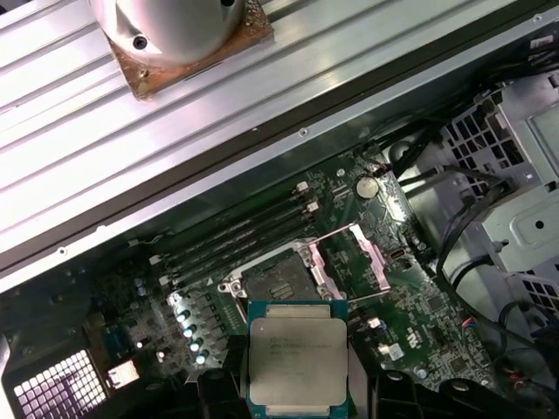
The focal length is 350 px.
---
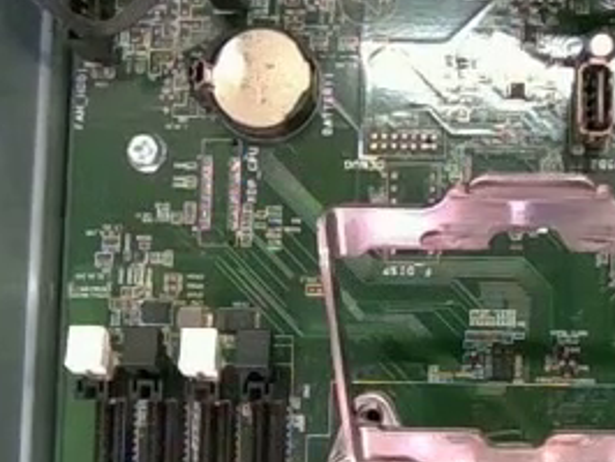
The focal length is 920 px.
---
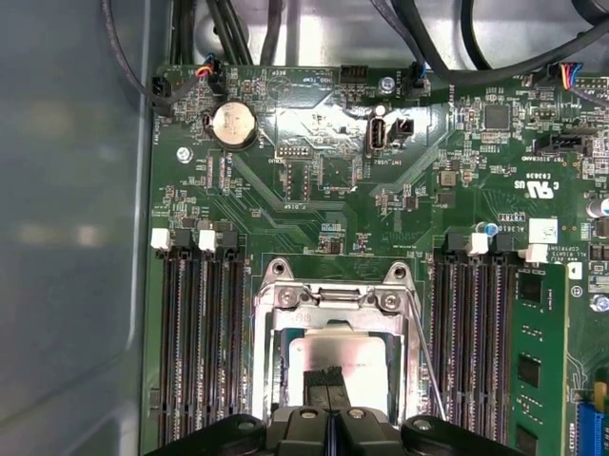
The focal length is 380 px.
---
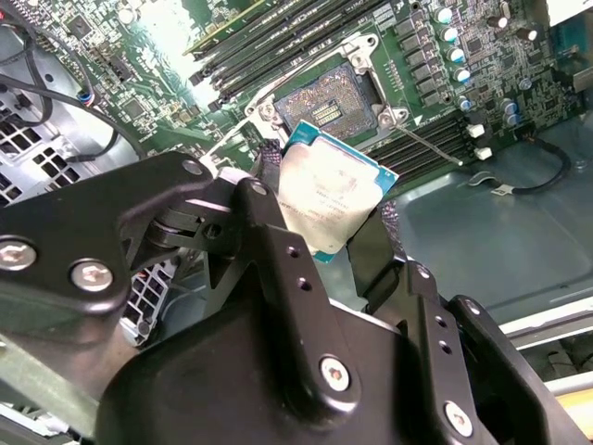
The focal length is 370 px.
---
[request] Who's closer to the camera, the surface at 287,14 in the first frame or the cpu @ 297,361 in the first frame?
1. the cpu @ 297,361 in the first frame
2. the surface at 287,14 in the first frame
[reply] 1.
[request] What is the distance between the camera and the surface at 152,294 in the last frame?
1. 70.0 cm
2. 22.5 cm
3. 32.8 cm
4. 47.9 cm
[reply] 3.
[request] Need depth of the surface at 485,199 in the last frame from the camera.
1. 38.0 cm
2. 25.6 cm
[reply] 2.
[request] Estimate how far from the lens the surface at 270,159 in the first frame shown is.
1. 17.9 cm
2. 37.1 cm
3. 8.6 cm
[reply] 1.
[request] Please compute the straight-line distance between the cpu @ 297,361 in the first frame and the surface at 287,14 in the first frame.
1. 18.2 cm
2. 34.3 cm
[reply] 2.
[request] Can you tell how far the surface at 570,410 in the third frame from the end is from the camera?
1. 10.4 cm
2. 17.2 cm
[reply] 2.
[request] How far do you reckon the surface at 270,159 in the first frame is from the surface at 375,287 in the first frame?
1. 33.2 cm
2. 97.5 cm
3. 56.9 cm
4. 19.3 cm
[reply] 4.
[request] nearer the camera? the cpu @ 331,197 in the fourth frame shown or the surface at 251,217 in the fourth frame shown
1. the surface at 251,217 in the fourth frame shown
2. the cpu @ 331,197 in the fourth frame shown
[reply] 1.
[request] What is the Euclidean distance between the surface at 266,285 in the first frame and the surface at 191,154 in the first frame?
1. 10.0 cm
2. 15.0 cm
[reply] 2.
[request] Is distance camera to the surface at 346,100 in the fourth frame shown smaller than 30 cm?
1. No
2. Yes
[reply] 2.
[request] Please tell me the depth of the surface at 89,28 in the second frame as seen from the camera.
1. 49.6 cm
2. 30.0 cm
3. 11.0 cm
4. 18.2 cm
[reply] 4.
